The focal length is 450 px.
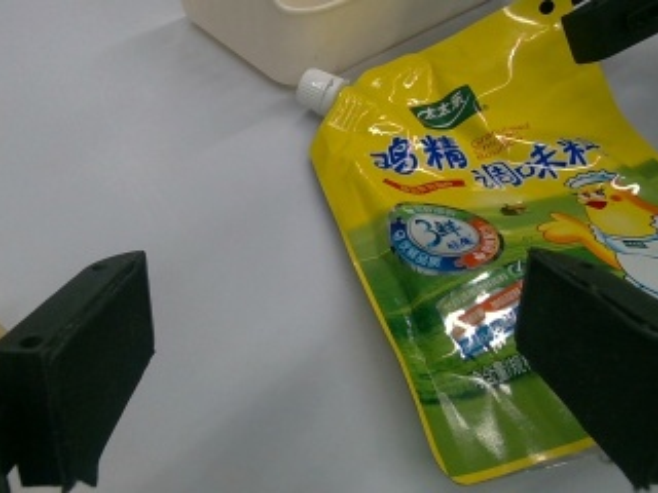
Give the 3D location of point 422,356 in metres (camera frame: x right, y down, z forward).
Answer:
(0.028, 0.033, 0.137)

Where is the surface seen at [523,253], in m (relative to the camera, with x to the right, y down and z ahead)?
(0.067, 0.003, 0.162)

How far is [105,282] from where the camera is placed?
3.02 inches

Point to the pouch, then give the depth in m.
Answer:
[471, 229], 0.172 m

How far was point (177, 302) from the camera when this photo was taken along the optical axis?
0.552 ft

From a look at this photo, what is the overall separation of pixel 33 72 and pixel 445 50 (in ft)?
0.800

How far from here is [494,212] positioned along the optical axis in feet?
0.602

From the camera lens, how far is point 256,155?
0.221 m

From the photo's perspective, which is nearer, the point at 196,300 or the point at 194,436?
the point at 194,436

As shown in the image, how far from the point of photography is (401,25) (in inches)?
10.59

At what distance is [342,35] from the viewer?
235 mm

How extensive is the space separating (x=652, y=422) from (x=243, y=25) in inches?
9.40

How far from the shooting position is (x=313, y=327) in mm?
166

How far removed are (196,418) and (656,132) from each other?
265 mm

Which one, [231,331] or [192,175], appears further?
[192,175]

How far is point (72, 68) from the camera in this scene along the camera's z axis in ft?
0.853

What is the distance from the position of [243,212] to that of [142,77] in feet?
0.421

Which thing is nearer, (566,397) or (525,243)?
(566,397)
